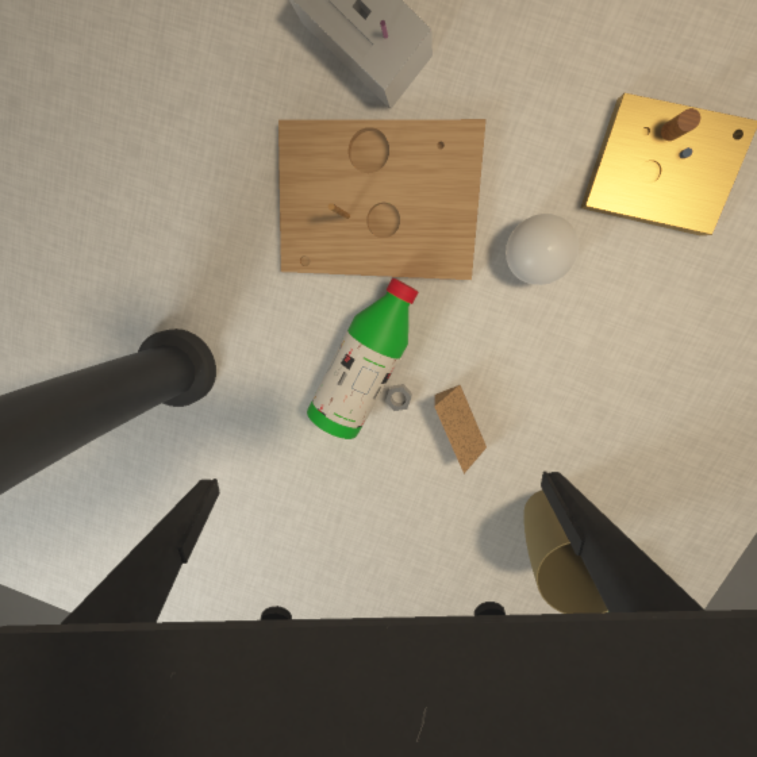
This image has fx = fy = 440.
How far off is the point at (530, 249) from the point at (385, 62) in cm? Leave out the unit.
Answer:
20.1
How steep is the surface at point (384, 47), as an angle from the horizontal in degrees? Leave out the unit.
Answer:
0
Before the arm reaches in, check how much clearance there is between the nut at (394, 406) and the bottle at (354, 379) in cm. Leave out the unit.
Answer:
1.0
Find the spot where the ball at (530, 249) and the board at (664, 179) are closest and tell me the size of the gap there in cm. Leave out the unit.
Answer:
2.6
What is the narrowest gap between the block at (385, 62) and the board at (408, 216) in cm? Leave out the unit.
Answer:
1.3
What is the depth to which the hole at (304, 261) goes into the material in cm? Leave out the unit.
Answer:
0.4
